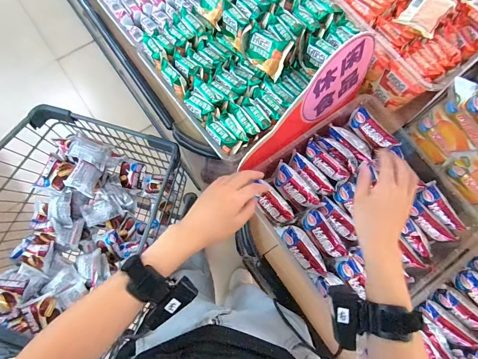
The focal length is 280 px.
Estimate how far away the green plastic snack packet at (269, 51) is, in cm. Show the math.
Edge pixels: (245, 42), (284, 62)
Real size ≈ 7.2 cm
Apparent size = √((284 - 245)² + (62 - 42)²) = 44 px
Distance = focal length × real size / apparent size = 280 × 7.2 / 44 = 45.8 cm
